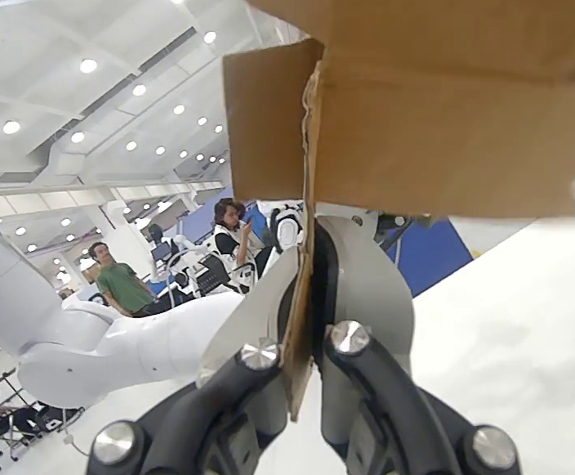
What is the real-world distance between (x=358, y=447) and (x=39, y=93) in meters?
6.033

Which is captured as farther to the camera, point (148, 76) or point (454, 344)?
point (148, 76)

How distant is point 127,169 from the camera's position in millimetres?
6107

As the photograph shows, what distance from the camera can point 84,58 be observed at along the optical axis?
189.71 inches

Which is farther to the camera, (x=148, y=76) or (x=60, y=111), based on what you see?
(x=148, y=76)

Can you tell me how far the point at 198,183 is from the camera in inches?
223.38

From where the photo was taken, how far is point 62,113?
5.249 metres

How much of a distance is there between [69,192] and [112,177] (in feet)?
2.201

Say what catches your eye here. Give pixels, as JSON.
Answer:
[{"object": "carton", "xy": [454, 35]}]

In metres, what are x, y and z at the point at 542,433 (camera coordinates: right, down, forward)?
(0.217, 0.165, 0.314)

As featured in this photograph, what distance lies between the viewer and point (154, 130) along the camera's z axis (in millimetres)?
6095

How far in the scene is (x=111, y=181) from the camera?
19.825 feet

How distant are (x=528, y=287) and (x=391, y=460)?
543 millimetres

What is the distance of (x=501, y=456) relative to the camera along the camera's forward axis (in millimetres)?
65

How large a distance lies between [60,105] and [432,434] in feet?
20.492

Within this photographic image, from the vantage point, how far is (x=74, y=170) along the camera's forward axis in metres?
6.003

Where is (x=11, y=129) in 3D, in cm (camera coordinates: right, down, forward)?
(-362.5, -143.2, 508.9)

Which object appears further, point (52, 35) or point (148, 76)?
point (148, 76)
